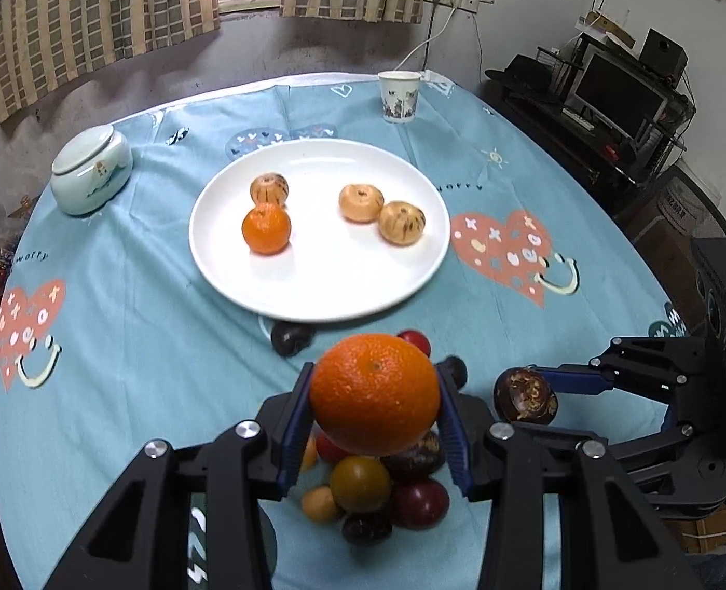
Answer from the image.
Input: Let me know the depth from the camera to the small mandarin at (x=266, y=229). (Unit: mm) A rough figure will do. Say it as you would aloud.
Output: two hundred sixty-eight millimetres
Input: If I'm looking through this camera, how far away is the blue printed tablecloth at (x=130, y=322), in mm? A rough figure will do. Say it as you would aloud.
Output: two hundred thirty-eight millimetres
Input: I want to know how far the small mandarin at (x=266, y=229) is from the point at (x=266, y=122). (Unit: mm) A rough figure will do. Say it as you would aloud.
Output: two hundred eighty-six millimetres
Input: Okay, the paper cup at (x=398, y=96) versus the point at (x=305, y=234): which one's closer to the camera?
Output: the point at (x=305, y=234)
